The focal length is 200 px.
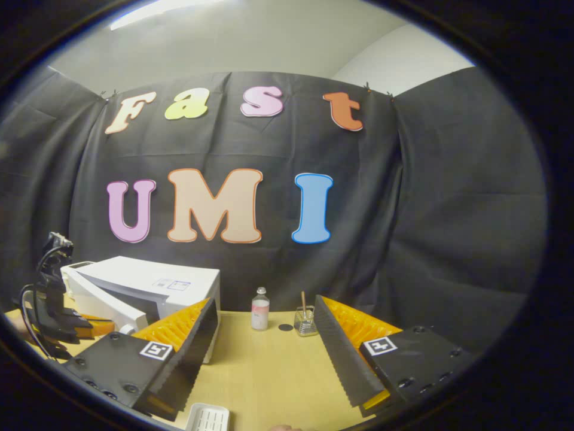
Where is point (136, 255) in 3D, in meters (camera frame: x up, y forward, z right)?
(-0.193, 0.604, -0.626)

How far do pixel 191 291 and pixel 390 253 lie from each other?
2.759ft

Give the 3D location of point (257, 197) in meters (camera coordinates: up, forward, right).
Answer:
(0.079, 0.722, -0.112)

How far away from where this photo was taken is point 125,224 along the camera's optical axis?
58.5 centimetres

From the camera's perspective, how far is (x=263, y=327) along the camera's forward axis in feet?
1.90

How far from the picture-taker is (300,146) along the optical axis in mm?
751

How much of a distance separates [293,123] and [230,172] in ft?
1.22

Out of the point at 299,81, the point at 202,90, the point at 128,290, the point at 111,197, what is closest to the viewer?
the point at 128,290

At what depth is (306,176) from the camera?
0.76 m

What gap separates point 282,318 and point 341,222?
514 mm

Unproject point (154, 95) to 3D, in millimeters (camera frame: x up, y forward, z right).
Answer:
(730, 620, -656)

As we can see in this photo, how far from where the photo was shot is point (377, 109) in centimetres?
78.7

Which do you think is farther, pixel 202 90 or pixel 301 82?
pixel 301 82

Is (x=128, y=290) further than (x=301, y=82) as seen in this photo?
No

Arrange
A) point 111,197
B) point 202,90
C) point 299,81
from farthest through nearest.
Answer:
point 299,81, point 202,90, point 111,197

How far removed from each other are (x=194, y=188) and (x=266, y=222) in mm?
321

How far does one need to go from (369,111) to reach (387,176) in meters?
0.41

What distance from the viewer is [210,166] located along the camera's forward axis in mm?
691

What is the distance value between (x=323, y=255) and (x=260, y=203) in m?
0.35

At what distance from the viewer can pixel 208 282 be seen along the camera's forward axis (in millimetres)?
471

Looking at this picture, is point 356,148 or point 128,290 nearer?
point 128,290

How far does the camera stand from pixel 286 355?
17.09 inches

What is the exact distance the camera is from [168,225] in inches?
25.57
